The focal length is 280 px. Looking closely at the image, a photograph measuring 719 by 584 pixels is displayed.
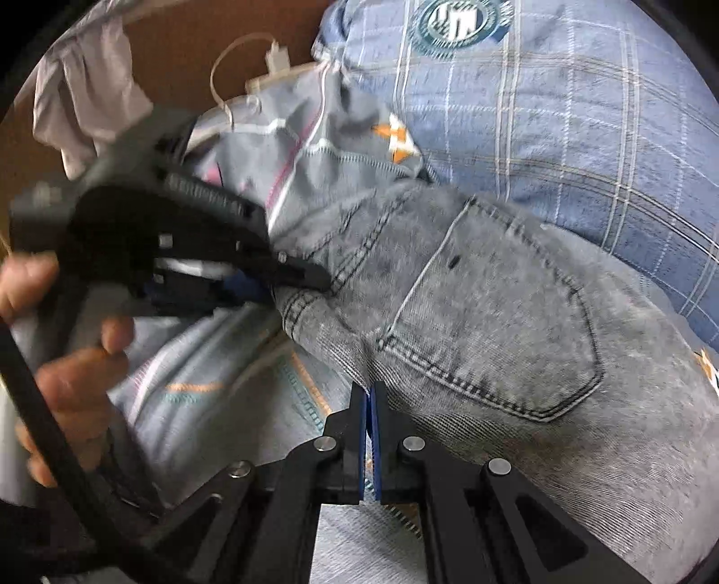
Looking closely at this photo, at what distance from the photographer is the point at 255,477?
6.4 cm

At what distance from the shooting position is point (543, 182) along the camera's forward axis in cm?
24.0

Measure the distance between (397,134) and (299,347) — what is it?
12.94 inches

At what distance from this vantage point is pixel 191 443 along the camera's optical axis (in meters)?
0.136

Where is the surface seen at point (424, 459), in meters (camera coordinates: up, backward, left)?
(-0.042, -0.070, -0.018)

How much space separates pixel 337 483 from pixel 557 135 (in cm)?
34.8

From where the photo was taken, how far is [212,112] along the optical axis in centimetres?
30.0

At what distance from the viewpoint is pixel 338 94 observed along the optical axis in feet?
0.997

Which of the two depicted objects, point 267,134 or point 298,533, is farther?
point 267,134

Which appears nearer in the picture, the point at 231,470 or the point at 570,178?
the point at 231,470

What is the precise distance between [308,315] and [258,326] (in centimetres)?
4.7

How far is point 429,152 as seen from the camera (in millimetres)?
327

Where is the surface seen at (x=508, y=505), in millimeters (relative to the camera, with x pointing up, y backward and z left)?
(-49, -50, -37)

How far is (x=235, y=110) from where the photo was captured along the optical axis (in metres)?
0.284

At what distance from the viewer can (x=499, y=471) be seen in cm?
6.2

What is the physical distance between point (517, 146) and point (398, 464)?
1.093ft

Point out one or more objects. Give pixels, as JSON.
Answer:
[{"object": "grey washed denim pants", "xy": [485, 315]}, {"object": "white charger cable", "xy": [270, 59]}]
